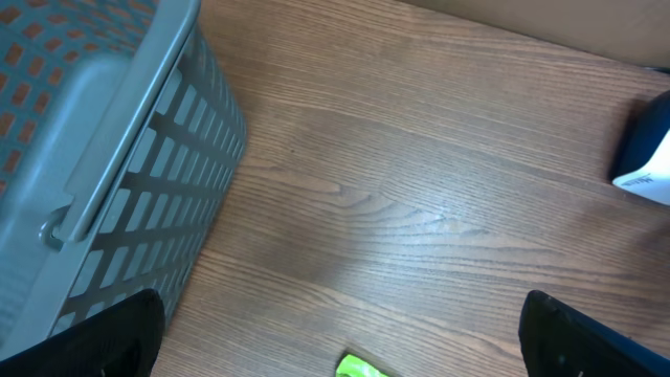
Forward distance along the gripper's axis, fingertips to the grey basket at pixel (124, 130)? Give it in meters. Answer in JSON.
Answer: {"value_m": 0.076}
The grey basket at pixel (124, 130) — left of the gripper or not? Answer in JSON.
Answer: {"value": true}
